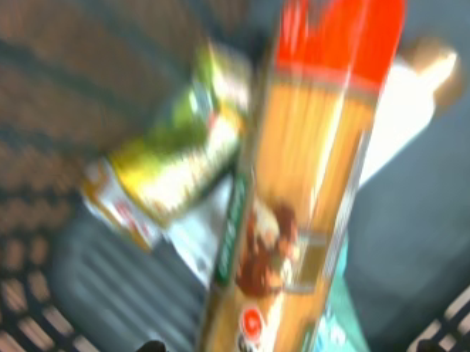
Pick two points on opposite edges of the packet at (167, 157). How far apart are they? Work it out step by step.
Real span ≈ 12.7 cm
Edges: (106, 221), (251, 70)
Apparent span = √((251 - 106)² + (221 - 70)²) = 209 px
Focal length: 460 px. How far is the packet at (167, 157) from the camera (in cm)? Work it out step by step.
Distance from the camera = focal length × real span / apparent span = 460 × 12.7 / 209 = 28.0 cm
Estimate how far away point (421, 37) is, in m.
0.31
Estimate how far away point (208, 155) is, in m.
0.27
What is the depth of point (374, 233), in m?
0.32
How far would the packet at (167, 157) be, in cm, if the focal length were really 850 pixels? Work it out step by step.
Distance from the camera = focal length × real span / apparent span = 850 × 12.7 / 209 = 51.7 cm
